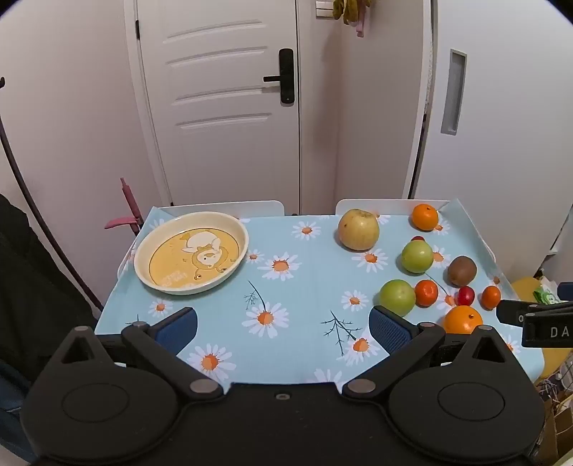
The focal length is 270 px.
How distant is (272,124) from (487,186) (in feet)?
3.326

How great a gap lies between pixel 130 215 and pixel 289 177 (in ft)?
2.844

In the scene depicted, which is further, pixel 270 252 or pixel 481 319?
pixel 270 252

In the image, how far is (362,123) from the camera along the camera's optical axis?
2.784ft

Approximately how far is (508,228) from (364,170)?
575mm

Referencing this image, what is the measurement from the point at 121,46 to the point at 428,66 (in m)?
1.311

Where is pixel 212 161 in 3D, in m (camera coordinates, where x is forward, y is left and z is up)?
(1.360, 0.381, 0.464)

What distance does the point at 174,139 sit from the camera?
1262mm

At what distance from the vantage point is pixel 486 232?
2.246ft

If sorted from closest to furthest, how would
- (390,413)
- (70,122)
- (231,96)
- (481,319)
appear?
(390,413) < (481,319) < (70,122) < (231,96)

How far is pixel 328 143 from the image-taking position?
130.7 centimetres

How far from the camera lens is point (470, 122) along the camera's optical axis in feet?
1.518

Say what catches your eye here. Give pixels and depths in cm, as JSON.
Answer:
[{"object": "bench", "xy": [307, 358], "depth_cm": 31.2}]

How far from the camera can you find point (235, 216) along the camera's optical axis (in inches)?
21.22

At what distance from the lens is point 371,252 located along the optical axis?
458 millimetres

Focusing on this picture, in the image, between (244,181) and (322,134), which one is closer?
(322,134)

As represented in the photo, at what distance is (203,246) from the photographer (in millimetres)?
473

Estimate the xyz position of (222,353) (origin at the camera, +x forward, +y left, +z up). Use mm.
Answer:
(319, 78, -136)
